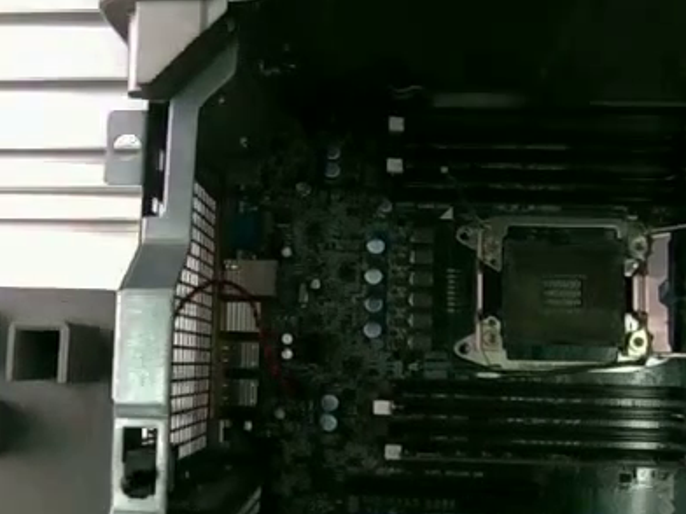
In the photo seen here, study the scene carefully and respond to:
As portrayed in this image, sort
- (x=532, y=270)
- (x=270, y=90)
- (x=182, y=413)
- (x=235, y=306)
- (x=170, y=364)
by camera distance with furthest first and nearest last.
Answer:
(x=532, y=270), (x=235, y=306), (x=270, y=90), (x=182, y=413), (x=170, y=364)

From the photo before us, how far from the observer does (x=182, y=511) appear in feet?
0.725

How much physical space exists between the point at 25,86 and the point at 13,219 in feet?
0.247

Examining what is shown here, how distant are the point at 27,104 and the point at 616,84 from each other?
0.307 meters

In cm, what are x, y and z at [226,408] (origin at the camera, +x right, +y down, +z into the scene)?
(-5.5, 7.1, 31.9)

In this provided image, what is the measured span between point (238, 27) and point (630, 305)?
8.79 inches

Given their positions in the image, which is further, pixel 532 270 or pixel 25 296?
pixel 25 296

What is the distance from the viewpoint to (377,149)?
13.79 inches

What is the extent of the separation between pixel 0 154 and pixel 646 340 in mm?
352

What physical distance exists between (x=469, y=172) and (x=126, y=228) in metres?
0.183

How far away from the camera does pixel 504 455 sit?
1.070 feet

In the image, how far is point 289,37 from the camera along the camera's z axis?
0.902ft

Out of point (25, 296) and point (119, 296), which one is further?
point (25, 296)

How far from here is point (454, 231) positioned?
34.3 cm

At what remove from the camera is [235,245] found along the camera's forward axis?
338mm

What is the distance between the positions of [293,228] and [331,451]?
11.2cm

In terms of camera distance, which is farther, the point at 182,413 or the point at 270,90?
the point at 270,90

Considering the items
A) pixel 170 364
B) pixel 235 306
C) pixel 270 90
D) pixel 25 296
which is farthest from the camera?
pixel 25 296

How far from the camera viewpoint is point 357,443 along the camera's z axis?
33.0cm

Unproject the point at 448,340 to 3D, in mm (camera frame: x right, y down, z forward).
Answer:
(51, 41, 335)

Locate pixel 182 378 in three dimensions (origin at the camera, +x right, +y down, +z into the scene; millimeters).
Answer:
(-59, 45, 251)

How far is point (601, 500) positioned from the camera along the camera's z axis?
1.056 feet

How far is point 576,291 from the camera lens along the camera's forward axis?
0.336 meters
